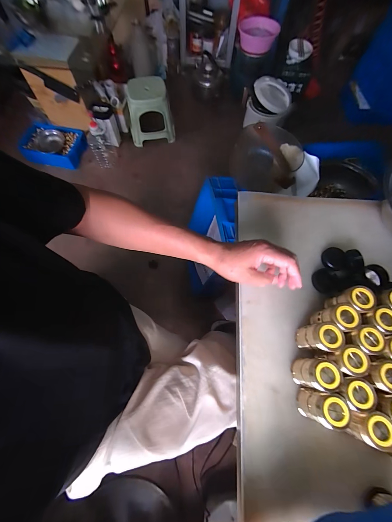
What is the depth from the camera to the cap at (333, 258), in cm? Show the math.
Opposite edges: (320, 259), (346, 259)
Actual span across the view: about 4.8 cm
Apparent span = 346 - 320 = 26 px
Focal length: about 230 px
Depth = focal length * actual span / apparent span = 230 * 4.8 / 26 = 42.5 cm
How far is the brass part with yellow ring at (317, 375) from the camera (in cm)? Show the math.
Opposite edges: (291, 366), (342, 381)
Actual span across the view: about 7.8 cm
Apparent span = sqrt((342 - 291)^2 + (381 - 366)^2) = 53 px
Depth = focal length * actual span / apparent span = 230 * 7.8 / 53 = 33.8 cm
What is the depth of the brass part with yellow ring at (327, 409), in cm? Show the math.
Opposite edges: (296, 404), (350, 415)
Actual span across the view: about 7.8 cm
Apparent span = sqrt((350 - 296)^2 + (415 - 404)^2) = 55 px
Depth = focal length * actual span / apparent span = 230 * 7.8 / 55 = 32.6 cm
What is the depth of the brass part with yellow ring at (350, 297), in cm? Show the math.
Opposite edges: (327, 300), (375, 306)
Actual span across the view: about 7.8 cm
Apparent span = sqrt((375 - 327)^2 + (306 - 300)^2) = 48 px
Depth = focal length * actual span / apparent span = 230 * 7.8 / 48 = 37.4 cm
